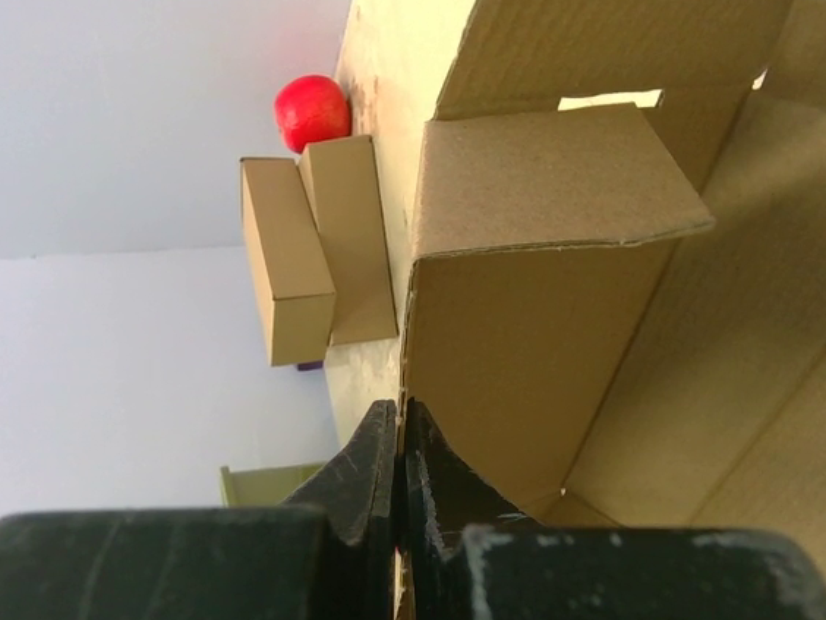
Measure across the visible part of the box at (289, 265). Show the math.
True span ≈ 19.8 cm
Opposite edges: (269, 158), (308, 361)
Apparent span = √((308 - 269)² + (361 - 158)²) = 207 px
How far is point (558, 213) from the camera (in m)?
0.11
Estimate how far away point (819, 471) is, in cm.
17.1
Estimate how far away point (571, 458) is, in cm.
24.9
